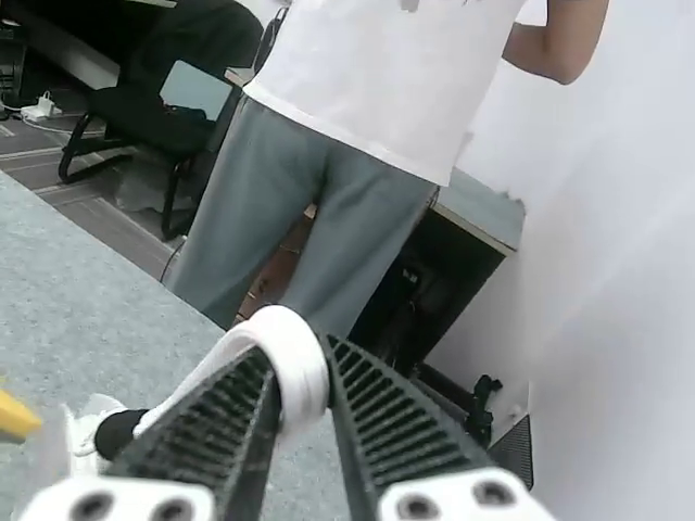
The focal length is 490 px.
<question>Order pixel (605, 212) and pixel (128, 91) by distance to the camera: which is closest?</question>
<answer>pixel (605, 212)</answer>
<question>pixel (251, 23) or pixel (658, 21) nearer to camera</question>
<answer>pixel (658, 21)</answer>
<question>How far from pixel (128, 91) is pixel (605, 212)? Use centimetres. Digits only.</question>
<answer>161</answer>
